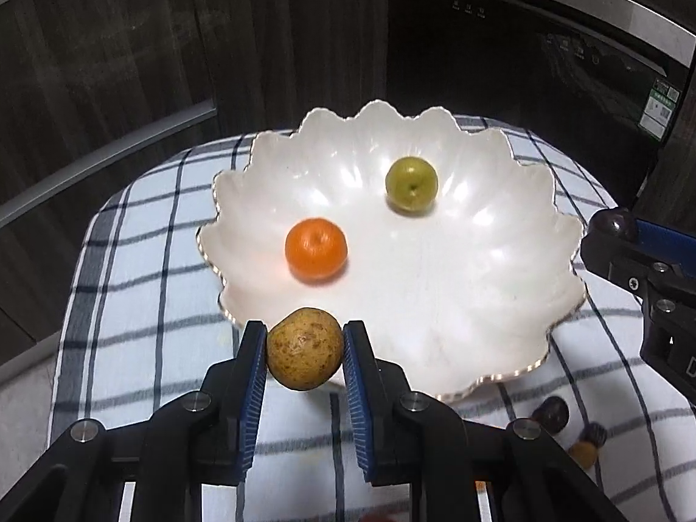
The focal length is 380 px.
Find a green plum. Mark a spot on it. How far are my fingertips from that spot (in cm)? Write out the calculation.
Where the fingertips would meet: pixel (303, 334), depth ≈ 13.1 cm
Green plum: pixel (411, 178), depth ≈ 30.4 cm
Forward = object depth - fingertip depth = 30.4 - 13.1 = 17.3 cm
Right of the fingertips ≈ 9.1 cm
Down from the fingertips ≈ -8.4 cm
Total distance = √(forward² + right² + down²) = √(17.3² + 9.1² + (-8.4)²) = 21.3 cm
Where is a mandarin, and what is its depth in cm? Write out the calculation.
Position in the image: (316, 249)
Opposite edges: (316, 218), (316, 281)
Span in the image = 281 - 218 = 63 px
Real span ≈ 4.7 cm
Depth = focal length × real span / span in the image = 380 × 4.7 / 63 = 28.3 cm
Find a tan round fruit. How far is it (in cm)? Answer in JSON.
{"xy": [306, 340], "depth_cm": 10.8}
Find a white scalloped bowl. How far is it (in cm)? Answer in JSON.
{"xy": [459, 294], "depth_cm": 26.9}
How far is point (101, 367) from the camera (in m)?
0.245
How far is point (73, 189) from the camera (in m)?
0.565
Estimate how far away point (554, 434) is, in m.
0.180
